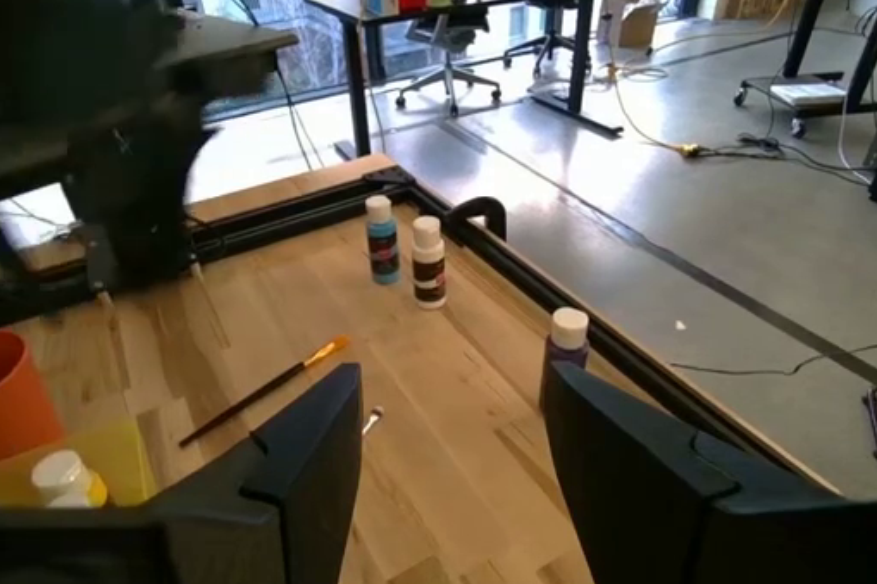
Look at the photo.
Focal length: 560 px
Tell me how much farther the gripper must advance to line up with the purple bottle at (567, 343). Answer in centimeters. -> Approx. 28.9cm.
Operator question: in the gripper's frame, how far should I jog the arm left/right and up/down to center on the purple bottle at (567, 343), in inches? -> 4.3in to the right and 5.4in down.
